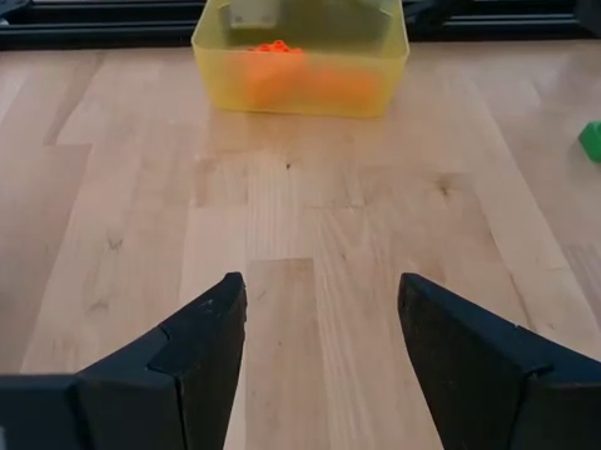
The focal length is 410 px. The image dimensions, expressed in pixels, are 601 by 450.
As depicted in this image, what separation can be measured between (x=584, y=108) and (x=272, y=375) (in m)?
0.396

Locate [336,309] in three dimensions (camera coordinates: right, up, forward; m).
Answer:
(0.024, -0.056, 0.271)

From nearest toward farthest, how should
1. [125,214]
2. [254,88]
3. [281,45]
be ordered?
[125,214]
[254,88]
[281,45]

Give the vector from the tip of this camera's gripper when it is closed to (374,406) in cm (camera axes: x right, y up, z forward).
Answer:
(3.7, -8.6, 12.7)

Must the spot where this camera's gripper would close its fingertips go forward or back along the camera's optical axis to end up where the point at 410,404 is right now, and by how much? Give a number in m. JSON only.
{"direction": "forward", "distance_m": 0.128}

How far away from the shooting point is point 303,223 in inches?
12.31

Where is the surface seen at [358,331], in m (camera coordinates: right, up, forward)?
(0.037, -0.069, 0.263)

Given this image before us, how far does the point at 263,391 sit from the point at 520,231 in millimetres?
225

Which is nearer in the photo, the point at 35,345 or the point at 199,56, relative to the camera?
the point at 35,345

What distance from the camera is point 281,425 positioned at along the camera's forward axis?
8.99 inches

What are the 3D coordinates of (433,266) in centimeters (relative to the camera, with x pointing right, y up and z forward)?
(9.5, -3.0, 29.4)

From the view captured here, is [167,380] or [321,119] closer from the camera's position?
[167,380]

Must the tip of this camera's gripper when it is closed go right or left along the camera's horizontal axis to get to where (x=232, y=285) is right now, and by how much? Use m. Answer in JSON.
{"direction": "left", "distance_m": 0.022}

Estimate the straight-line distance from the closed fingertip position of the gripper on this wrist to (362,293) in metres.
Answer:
0.176

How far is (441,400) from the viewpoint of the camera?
0.278ft

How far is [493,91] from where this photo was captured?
0.418m

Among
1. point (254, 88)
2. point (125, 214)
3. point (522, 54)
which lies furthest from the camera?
point (522, 54)

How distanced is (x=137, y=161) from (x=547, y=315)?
335mm

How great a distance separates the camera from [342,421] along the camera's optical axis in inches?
9.08

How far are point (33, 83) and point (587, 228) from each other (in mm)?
525

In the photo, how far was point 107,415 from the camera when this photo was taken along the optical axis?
0.039 m

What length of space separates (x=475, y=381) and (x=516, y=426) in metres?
0.011

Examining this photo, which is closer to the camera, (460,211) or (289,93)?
(460,211)

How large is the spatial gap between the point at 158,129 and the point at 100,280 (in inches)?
6.18

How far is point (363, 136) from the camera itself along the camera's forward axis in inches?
14.62

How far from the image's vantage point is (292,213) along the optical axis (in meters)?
0.318

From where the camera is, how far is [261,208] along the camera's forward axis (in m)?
0.320
